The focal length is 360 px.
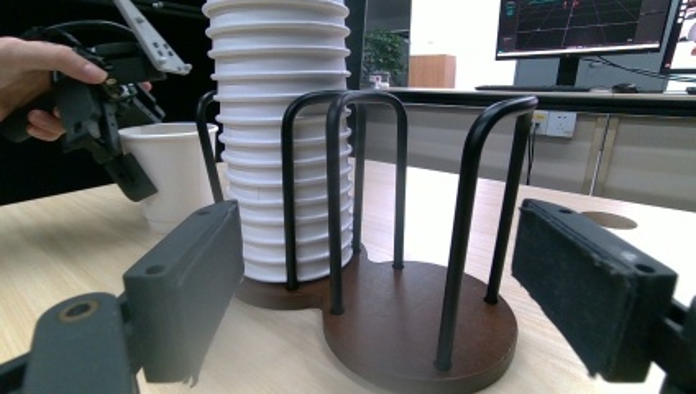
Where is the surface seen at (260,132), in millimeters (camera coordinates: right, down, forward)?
(-49, -36, 201)

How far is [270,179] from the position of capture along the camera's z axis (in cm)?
20.9

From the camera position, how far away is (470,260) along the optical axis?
0.289 metres

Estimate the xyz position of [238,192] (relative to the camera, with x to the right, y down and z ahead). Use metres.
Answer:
(-0.067, -0.002, 0.219)

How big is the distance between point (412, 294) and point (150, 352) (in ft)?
0.566

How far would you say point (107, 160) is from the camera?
0.286 metres

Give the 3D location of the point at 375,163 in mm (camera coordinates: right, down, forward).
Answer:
(47, -56, 608)

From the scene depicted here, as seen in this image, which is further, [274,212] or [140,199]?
[140,199]

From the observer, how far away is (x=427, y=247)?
31.0 cm

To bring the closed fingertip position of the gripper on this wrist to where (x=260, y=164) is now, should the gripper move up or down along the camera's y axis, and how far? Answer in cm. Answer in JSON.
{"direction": "up", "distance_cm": 2.5}

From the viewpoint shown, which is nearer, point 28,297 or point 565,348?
point 565,348

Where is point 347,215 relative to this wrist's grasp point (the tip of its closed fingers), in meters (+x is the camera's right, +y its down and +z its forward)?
(-0.009, 0.007, 0.130)

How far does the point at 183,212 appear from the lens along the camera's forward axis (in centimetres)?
33.2

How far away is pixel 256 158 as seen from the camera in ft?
0.674

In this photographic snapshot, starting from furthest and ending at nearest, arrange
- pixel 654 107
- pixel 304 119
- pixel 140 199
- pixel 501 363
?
pixel 654 107 → pixel 140 199 → pixel 304 119 → pixel 501 363

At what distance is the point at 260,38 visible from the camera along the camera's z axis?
0.615ft

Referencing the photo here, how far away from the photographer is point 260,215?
0.217 metres

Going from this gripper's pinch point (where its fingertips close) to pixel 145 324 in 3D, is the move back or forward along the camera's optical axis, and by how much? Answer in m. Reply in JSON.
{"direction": "back", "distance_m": 0.047}

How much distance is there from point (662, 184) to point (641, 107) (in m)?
0.284

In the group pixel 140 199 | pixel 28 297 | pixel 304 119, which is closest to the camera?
pixel 304 119

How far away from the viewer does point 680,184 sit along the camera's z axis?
114.1 centimetres

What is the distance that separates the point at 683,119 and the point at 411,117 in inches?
36.59

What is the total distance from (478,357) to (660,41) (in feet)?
5.661

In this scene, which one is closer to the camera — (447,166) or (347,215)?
(347,215)

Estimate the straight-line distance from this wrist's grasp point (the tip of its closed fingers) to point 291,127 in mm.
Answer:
98

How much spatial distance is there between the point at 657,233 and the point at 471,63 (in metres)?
4.339

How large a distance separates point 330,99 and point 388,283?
0.120 meters
